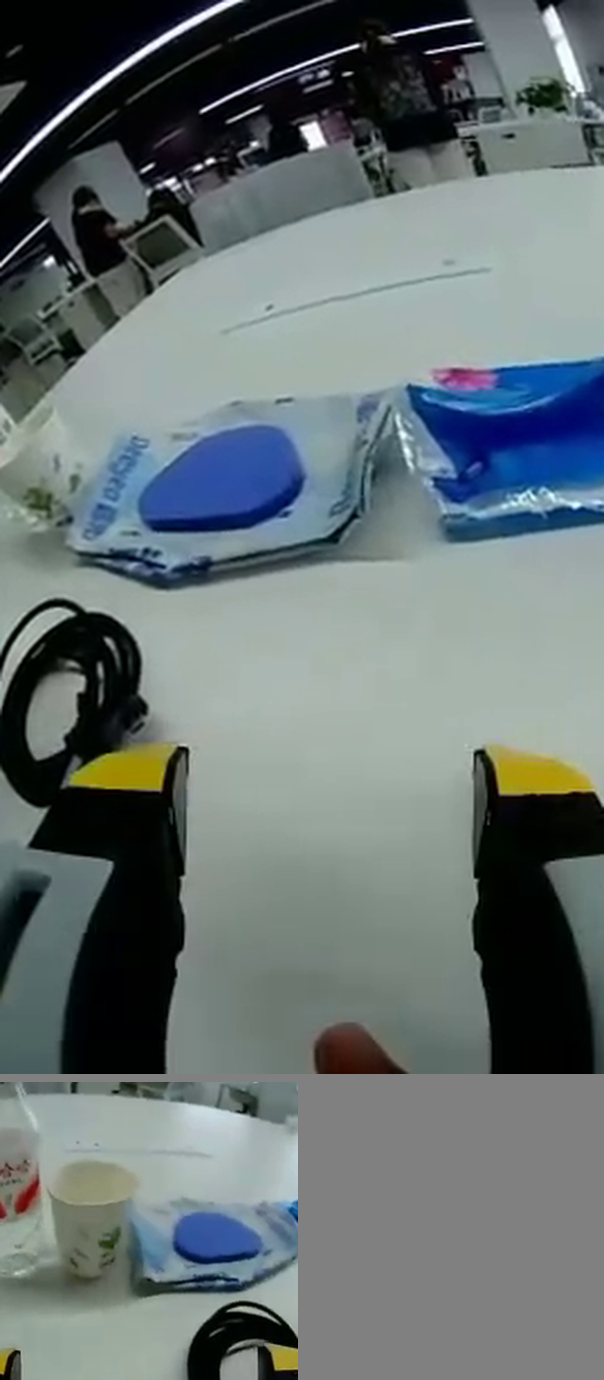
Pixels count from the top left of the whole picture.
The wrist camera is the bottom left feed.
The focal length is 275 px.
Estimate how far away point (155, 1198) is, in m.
0.355
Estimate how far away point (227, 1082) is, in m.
3.006
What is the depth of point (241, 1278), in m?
0.245
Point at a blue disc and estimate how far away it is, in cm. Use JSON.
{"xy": [204, 1240], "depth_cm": 27.6}
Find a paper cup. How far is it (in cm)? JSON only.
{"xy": [92, 1218], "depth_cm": 18.2}
